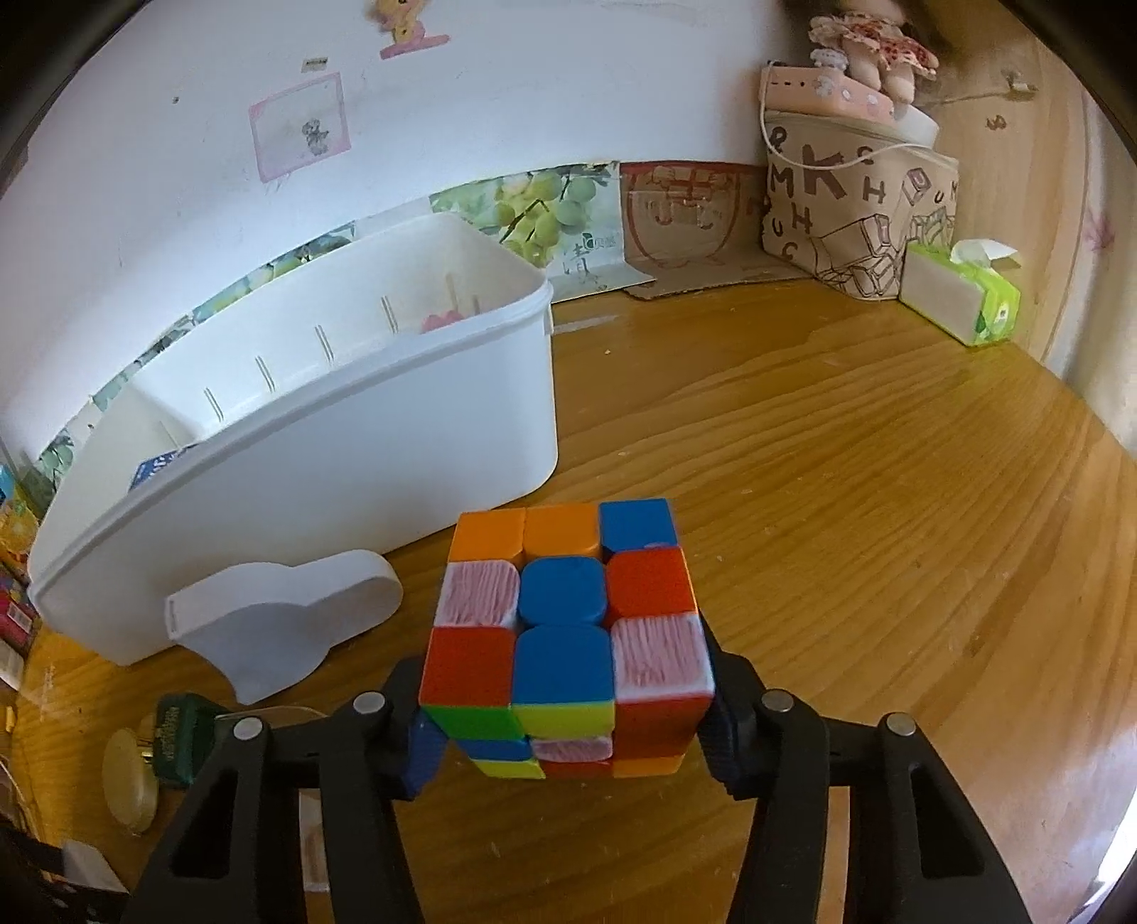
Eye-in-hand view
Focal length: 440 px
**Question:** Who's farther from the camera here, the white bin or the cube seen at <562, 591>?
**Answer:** white bin

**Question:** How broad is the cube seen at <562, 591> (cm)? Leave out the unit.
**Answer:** 1.7

